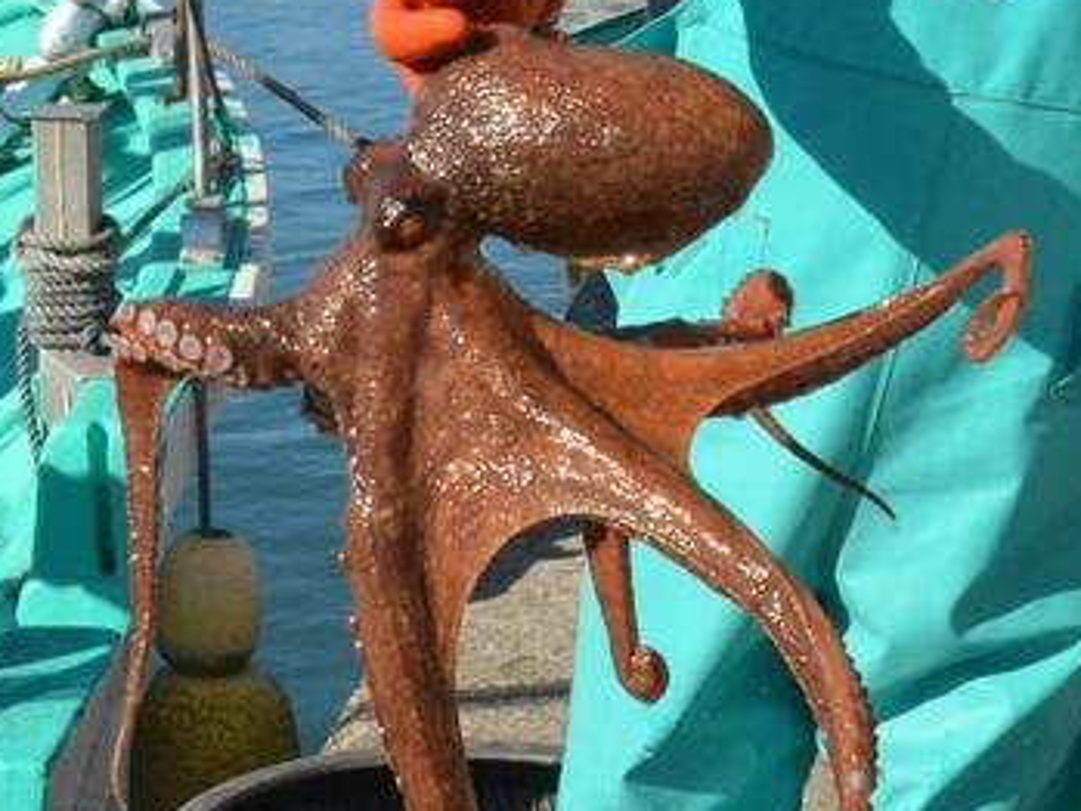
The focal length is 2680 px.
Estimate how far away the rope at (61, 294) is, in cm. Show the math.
Edge pixels: (102, 221), (102, 352)
Actual size: about 33.3 cm
Size in pixels = 352 - 221 = 131 px
Distance from the camera = focal length * actual size / size in pixels = 2680 * 33.3 / 131 = 681.3 cm
